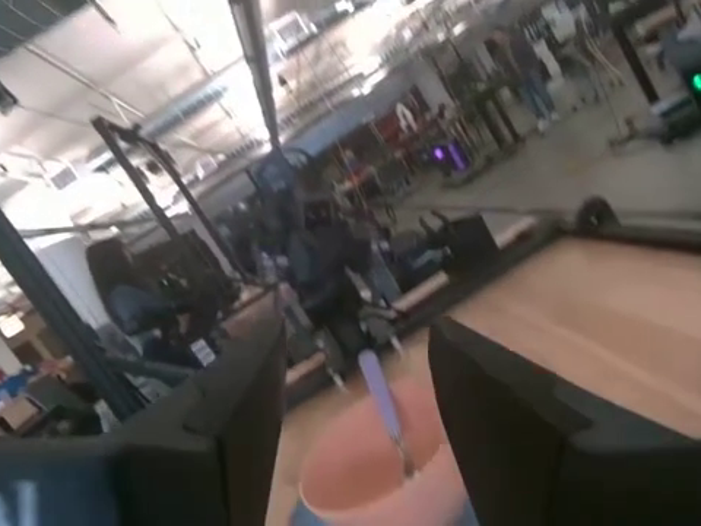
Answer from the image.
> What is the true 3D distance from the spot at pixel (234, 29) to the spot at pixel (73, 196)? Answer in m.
About 2.10 meters apart.
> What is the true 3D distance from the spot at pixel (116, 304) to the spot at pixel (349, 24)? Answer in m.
About 3.81 meters apart.
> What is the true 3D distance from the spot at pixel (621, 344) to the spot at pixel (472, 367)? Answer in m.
About 0.44 meters apart.
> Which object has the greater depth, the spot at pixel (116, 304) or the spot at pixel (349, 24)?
The spot at pixel (349, 24) is deeper.
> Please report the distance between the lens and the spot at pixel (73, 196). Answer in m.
Close to 4.22 meters.
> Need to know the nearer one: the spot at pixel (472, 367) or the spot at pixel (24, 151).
Going with the spot at pixel (472, 367).
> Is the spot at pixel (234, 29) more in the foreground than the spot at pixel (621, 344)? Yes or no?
No
